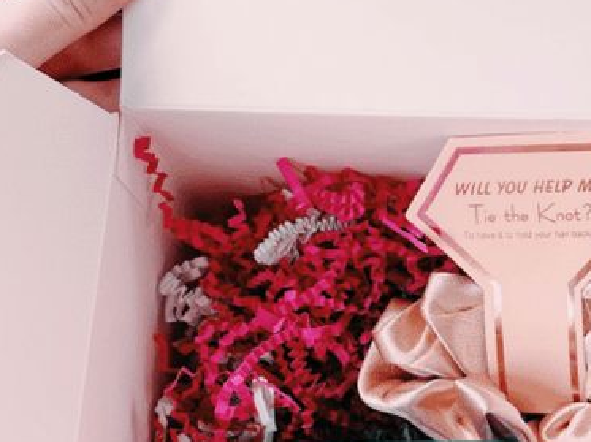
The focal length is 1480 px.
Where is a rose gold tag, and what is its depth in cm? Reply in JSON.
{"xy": [533, 246], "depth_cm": 43.3}
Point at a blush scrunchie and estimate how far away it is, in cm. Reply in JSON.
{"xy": [566, 438], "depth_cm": 41.3}
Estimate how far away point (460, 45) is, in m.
0.417
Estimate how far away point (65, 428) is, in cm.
37.5
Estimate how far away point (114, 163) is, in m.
0.411
